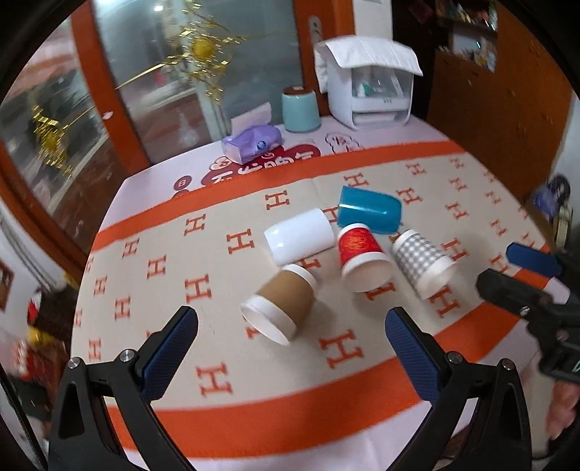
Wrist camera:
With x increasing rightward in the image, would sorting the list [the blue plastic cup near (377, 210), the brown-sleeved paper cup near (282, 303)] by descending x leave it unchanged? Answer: yes
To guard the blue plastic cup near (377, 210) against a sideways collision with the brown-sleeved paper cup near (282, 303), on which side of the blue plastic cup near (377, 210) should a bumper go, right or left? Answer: left
